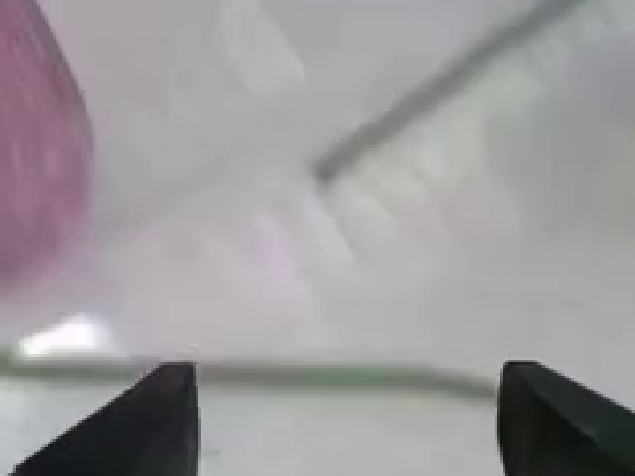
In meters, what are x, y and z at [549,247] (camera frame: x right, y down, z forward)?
(0.080, 0.003, 0.305)

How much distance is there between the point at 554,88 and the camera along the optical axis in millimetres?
328

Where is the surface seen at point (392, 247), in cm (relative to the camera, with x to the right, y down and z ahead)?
(2.4, 0.3, 28.5)

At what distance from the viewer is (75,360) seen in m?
0.240

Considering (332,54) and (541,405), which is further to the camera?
(332,54)

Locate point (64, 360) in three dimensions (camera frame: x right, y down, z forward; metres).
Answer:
(-0.072, 0.035, 0.239)

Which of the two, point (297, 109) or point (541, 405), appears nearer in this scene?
point (541, 405)

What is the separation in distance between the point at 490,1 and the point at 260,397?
178 mm

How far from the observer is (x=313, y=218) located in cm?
27.9

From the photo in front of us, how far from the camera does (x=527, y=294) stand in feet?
0.971

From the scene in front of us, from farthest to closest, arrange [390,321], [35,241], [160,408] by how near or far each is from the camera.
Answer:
[390,321], [35,241], [160,408]

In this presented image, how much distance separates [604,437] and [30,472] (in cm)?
5.4

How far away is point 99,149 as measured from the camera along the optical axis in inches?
10.33

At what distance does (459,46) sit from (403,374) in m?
0.125

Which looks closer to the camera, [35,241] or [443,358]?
[35,241]

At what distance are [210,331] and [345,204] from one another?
2.50 inches

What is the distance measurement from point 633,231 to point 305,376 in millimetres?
139

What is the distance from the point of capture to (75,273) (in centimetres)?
24.8

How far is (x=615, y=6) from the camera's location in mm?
350

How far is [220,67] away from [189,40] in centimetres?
1.4

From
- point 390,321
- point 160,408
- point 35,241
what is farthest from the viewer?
point 390,321

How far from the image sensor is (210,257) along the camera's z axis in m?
0.263

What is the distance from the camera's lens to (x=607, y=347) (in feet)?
0.984
